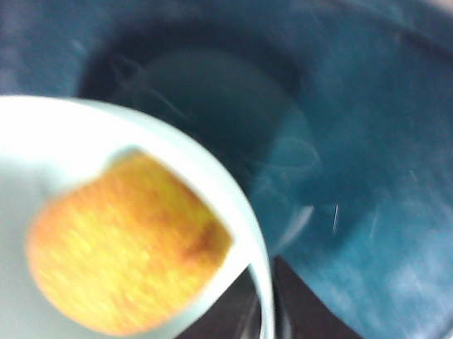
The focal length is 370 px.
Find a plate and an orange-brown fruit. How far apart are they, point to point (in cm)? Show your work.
Plate: pixel (43, 152), depth ≈ 12.9 cm
Orange-brown fruit: pixel (126, 243), depth ≈ 10.9 cm
Difference across the image ≈ 4.6 cm
Depth difference = 12.9 − 10.9 = 2.0 cm
Total distance = √(difference across the image² + depth difference²) = √(4.6² + 2.0²) = 5.0 cm
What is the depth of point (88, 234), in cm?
11.0
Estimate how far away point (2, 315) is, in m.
0.14
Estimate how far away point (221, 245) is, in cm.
12.0
